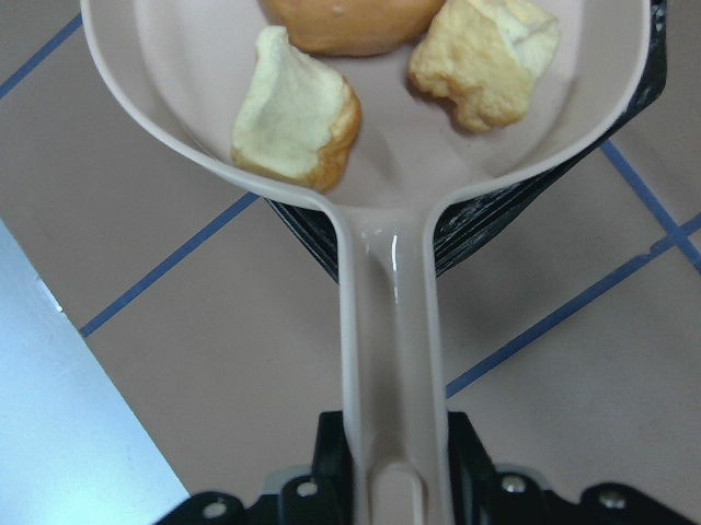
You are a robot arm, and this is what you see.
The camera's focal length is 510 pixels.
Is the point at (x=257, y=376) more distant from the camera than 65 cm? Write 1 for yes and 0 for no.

0

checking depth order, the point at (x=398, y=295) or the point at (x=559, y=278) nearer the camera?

the point at (x=398, y=295)

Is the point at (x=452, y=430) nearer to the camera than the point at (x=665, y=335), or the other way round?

the point at (x=452, y=430)

